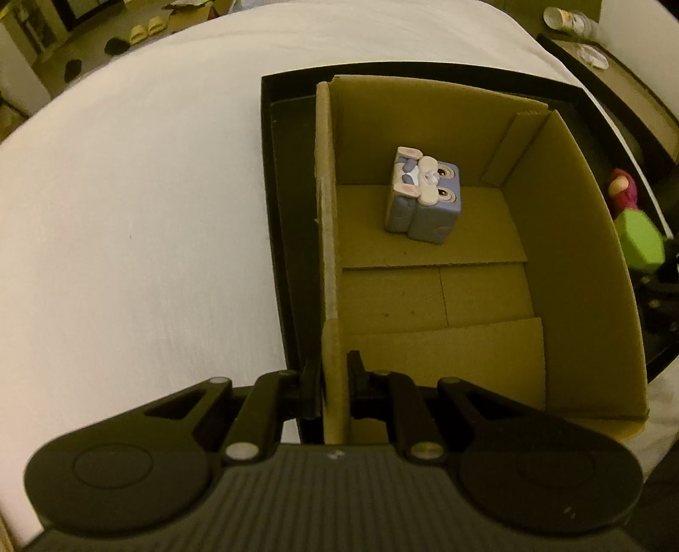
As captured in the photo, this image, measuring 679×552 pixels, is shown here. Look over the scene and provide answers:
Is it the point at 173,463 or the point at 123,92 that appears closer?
the point at 173,463

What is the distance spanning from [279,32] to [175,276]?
1.002 feet

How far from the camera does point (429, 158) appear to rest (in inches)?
6.90

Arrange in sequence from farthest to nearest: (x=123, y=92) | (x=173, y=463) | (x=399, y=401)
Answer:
1. (x=123, y=92)
2. (x=399, y=401)
3. (x=173, y=463)

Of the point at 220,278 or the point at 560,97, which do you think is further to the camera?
the point at 560,97

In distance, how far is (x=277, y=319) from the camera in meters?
0.178

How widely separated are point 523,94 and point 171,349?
0.386m

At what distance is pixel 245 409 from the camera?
0.075 m

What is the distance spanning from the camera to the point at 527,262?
19.7cm

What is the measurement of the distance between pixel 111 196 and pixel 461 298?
0.919 feet

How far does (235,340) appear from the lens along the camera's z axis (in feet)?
0.568

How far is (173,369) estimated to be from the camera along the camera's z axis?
16.7cm

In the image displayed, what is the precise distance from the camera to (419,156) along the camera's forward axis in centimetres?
17.5

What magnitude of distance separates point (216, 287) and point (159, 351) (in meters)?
0.055

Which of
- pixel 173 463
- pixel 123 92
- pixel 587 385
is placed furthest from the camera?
pixel 123 92

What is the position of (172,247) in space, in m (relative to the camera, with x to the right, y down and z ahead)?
(-0.108, -0.023, 0.193)

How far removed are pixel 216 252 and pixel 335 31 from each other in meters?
0.293

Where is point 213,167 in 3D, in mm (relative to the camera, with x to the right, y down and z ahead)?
(-89, -85, 214)

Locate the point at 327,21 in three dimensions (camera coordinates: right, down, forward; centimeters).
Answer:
(-0.6, -31.8, 29.0)

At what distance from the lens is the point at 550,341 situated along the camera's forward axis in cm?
17.3

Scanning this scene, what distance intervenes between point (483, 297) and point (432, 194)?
0.077 metres

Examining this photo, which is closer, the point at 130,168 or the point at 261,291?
the point at 261,291

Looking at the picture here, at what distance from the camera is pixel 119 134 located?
0.235 meters
